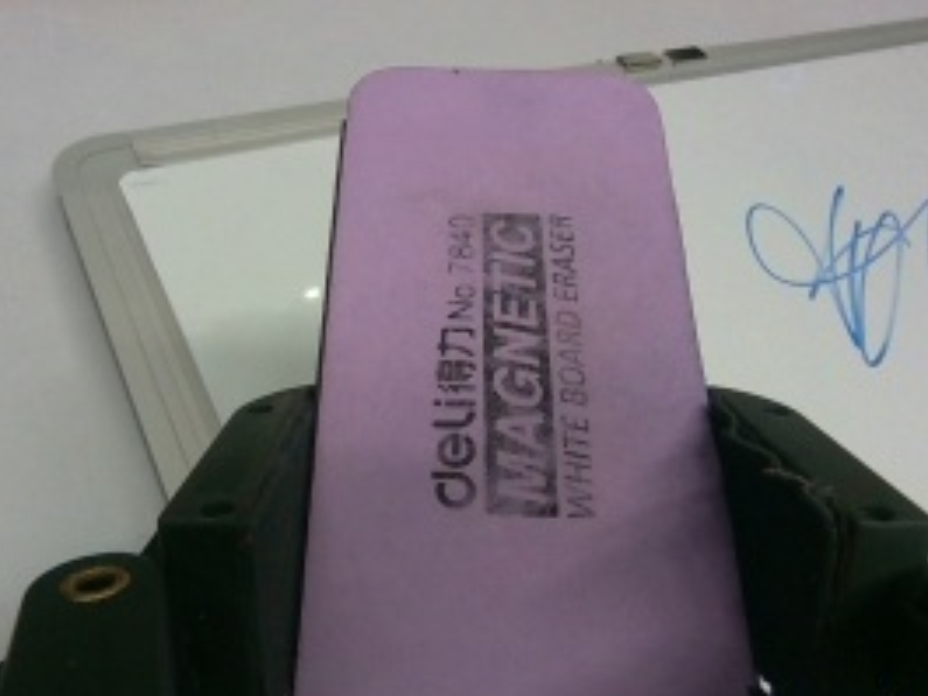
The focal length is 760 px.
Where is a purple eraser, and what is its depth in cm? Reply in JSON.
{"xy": [523, 683], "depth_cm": 8.1}
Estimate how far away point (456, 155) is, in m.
0.117
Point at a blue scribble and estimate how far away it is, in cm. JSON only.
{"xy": [863, 253], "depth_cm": 26.4}
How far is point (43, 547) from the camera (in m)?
0.165
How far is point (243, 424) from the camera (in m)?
0.090
